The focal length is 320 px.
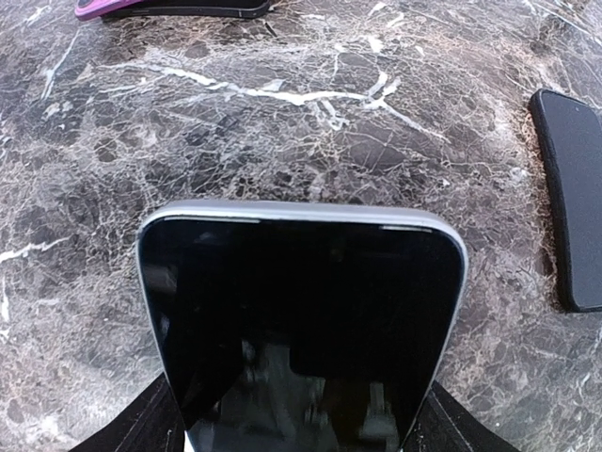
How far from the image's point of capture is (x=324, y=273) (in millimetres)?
66

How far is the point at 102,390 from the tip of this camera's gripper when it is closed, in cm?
11.0

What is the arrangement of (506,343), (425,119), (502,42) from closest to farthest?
(506,343)
(425,119)
(502,42)

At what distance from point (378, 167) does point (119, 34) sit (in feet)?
0.677

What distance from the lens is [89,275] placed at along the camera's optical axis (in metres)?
0.146

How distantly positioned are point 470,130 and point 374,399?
0.525 ft

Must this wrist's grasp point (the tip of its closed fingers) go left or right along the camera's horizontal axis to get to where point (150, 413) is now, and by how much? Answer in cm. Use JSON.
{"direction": "left", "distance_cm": 3.8}

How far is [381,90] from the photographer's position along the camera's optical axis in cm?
17.1

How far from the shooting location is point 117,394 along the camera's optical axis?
5.18 inches

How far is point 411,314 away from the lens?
6.7 centimetres

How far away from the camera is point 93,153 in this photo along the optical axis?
16.2 cm

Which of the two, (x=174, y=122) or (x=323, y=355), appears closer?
(x=323, y=355)

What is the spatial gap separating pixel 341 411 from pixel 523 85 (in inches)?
9.42

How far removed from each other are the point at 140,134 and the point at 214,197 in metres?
0.062

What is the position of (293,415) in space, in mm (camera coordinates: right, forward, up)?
(0, 86, -57)

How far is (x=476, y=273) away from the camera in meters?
0.147

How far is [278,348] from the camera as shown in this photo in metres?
0.077

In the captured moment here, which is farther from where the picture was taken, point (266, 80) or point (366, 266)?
point (266, 80)

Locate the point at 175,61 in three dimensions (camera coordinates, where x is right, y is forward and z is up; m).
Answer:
(-0.074, 0.177, 0.104)

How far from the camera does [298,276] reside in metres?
0.067

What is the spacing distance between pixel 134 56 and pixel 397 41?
0.176 m

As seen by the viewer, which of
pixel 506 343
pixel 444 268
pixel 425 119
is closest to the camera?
pixel 444 268

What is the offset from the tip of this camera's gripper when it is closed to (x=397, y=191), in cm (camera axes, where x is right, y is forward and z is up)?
(5.3, 6.3, 7.0)

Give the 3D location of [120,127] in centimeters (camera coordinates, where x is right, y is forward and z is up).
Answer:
(-10.1, 16.6, 5.8)

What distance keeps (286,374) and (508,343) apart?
13.2cm

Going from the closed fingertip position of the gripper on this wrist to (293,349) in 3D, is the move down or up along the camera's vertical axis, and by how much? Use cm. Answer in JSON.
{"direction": "up", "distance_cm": 2.1}

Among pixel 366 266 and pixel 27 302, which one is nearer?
pixel 366 266
